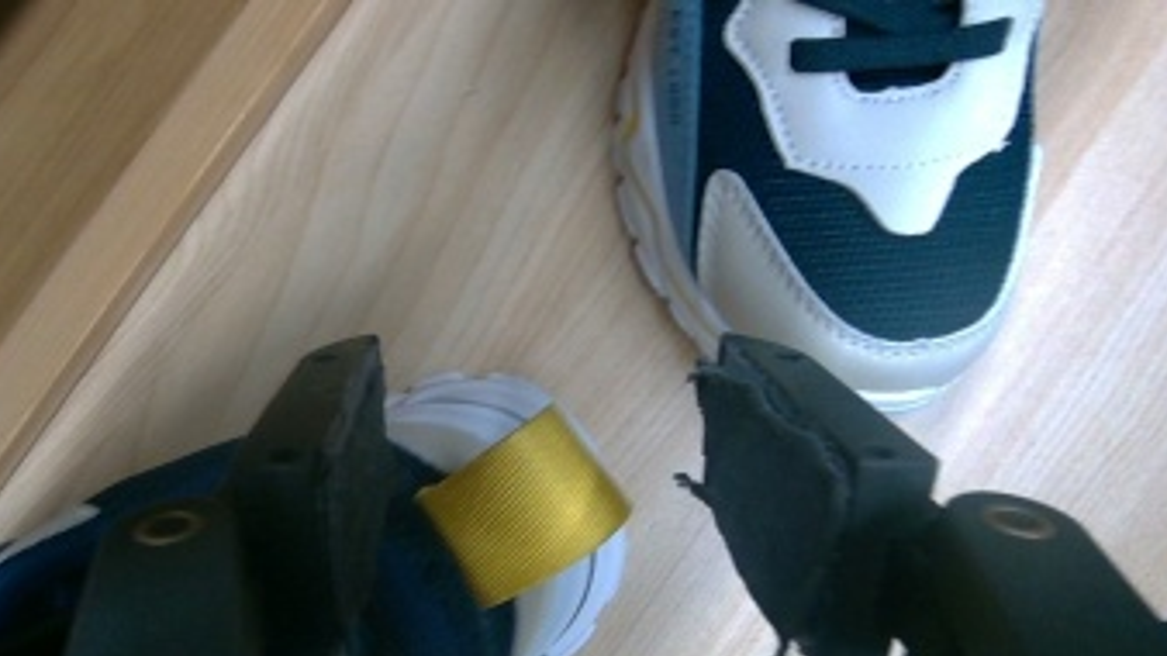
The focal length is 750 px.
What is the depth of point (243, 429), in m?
0.210
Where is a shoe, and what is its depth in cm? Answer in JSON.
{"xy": [826, 153], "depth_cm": 15.1}
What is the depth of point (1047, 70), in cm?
20.7
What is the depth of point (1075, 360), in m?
0.200
